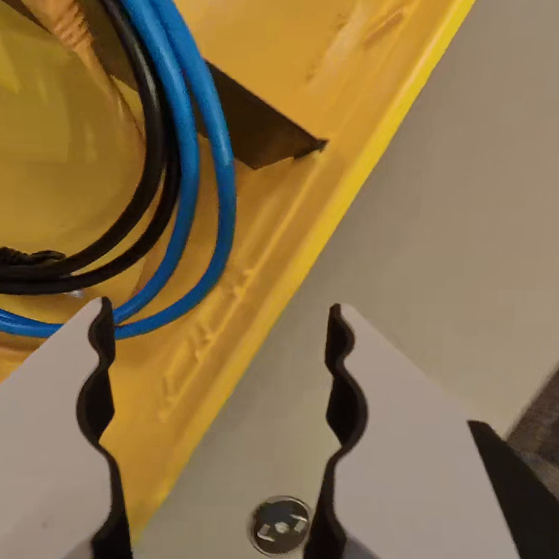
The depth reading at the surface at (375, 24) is 19.4 cm.
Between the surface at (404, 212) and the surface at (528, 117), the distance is 7.2 cm.
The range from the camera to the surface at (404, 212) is 25.1 cm.
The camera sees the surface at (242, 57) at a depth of 22.8 cm.
